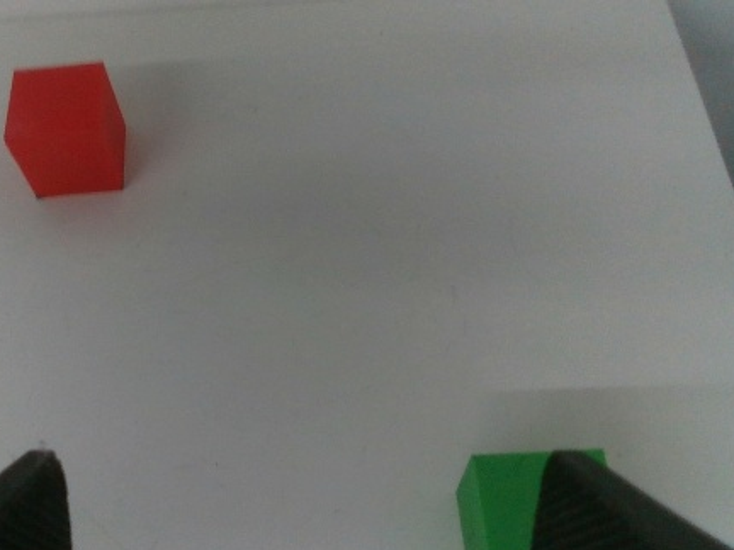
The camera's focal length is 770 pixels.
Pointing the fingers straight at the red cube calls for a shift of 11.0 centimeters left and 1.7 centimeters up.
Ignoring sideways offset, the red cube is ahead of the fingertips along the gripper's pointing direction by 30.8 centimeters.
